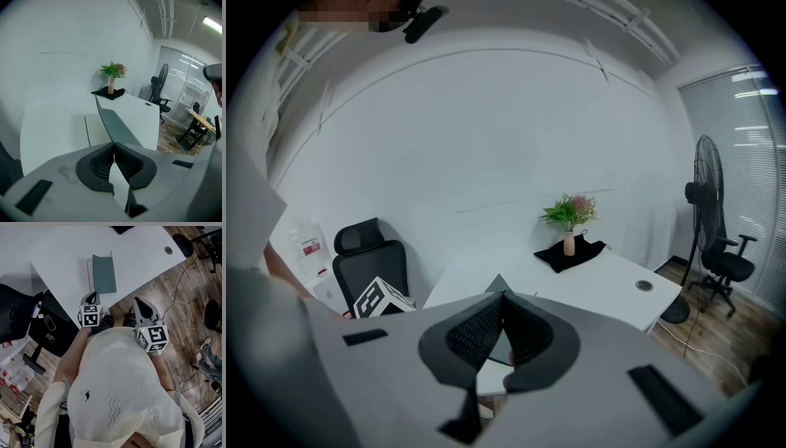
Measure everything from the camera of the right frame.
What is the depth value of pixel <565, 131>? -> approximately 62.5cm
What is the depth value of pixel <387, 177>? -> approximately 55.6cm
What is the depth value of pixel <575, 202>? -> approximately 56.6cm
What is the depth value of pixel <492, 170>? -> approximately 62.6cm
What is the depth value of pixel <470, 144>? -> approximately 58.6cm
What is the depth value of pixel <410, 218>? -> approximately 61.7cm
